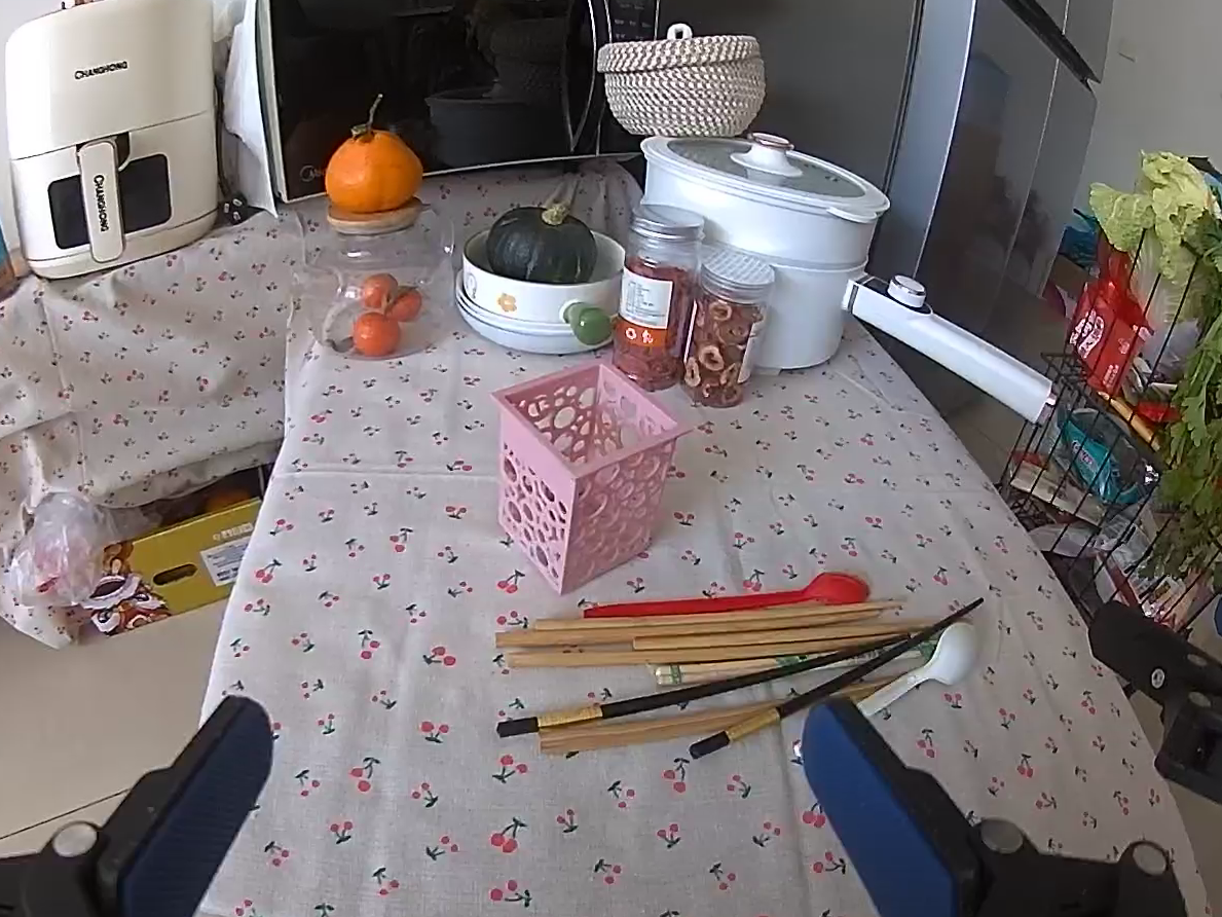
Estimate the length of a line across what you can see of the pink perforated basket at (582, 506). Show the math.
Actual size ≈ 12.1 cm
Edges: (590, 364), (597, 575)
Apparent size = √((597 - 590)² + (575 - 364)²) = 211 px
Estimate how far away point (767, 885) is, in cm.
23.9
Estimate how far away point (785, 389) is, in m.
0.527
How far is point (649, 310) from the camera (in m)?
0.463
